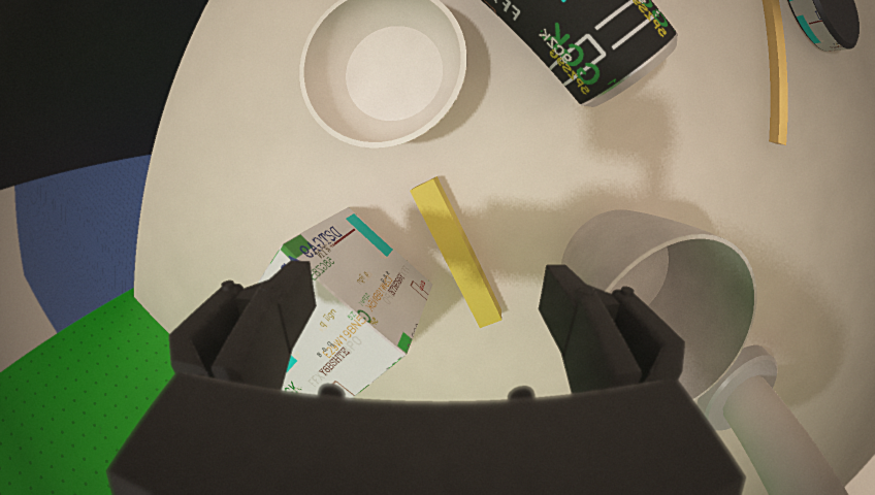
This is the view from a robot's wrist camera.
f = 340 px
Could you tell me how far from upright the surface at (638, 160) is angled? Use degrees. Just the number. 90
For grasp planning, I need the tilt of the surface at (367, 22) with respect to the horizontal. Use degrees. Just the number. 54
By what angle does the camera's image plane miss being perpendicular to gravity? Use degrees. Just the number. 20
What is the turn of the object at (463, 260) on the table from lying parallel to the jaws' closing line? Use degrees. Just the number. 62
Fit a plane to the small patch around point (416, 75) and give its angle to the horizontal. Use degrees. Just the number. 0
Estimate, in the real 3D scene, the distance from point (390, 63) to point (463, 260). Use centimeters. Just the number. 12
